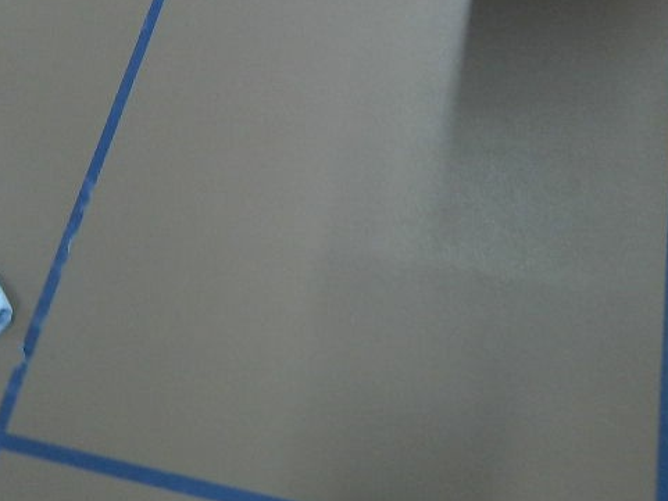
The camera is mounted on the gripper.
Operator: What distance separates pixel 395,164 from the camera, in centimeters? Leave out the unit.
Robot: 43.9
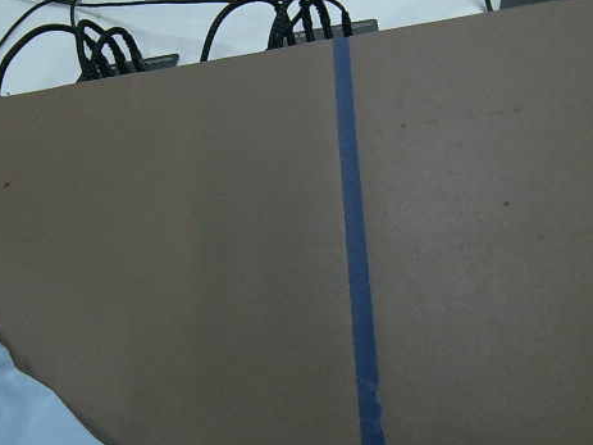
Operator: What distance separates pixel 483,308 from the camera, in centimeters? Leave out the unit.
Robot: 27.6
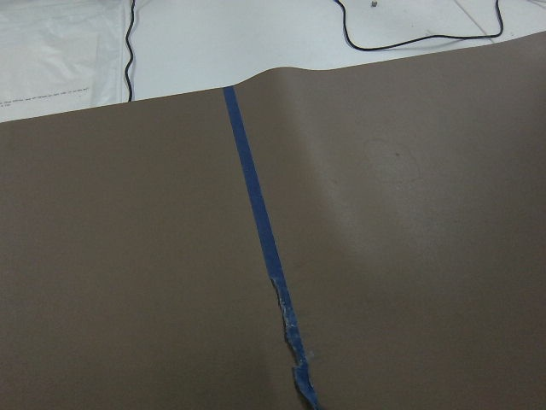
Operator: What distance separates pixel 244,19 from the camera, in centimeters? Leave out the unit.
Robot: 62.2
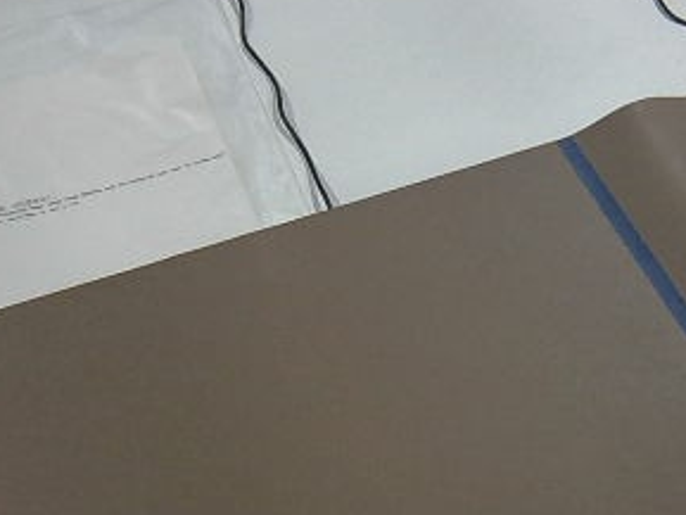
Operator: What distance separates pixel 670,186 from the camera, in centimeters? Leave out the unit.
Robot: 62.0
